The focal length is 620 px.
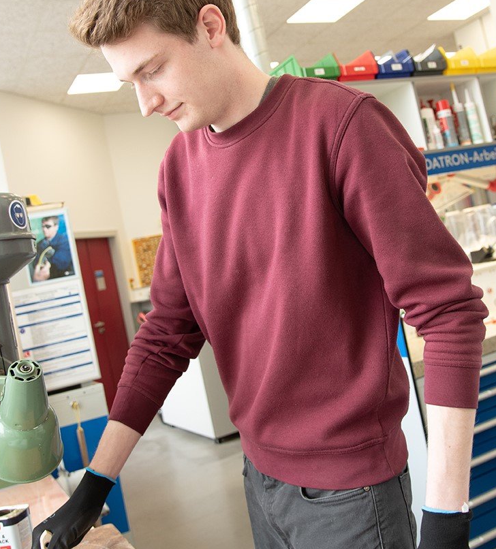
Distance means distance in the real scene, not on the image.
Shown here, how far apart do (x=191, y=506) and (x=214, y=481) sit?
0.40m

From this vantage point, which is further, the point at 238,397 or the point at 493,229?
the point at 493,229

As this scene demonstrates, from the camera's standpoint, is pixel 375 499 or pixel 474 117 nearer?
pixel 375 499

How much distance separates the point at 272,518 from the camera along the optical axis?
104cm

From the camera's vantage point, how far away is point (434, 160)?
9.61 ft

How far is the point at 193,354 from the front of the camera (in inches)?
48.8

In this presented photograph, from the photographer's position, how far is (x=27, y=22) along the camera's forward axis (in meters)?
5.23

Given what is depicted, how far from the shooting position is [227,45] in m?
1.01

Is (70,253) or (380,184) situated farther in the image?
(70,253)

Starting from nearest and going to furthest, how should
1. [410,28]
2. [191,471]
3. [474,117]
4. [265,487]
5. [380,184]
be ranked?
1. [380,184]
2. [265,487]
3. [474,117]
4. [191,471]
5. [410,28]

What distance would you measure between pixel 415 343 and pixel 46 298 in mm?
1907

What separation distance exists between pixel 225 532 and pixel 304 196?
9.30 feet

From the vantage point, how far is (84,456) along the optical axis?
3089 mm

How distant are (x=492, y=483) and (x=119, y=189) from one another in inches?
254

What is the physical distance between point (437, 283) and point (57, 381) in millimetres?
2713

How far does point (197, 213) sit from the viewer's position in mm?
1112

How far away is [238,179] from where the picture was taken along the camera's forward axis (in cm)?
103

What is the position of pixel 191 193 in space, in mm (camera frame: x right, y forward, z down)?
(-103, 1125, -147)

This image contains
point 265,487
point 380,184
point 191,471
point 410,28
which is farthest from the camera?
point 410,28

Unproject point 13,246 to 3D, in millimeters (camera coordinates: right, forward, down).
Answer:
(-420, 1106, -50)

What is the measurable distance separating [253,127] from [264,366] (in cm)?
39

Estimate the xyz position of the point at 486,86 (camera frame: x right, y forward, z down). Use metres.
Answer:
(1.32, 3.45, -1.03)

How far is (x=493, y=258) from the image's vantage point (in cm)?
336
